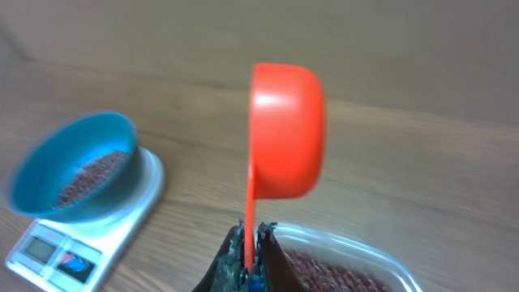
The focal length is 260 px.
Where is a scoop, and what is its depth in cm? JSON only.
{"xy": [287, 98], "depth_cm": 9.4}
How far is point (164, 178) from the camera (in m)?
0.413
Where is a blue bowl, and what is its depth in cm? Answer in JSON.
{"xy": [101, 133], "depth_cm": 41.3}
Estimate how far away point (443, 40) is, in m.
0.332
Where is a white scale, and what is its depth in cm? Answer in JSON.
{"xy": [63, 254], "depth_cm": 34.9}
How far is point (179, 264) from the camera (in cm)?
33.0
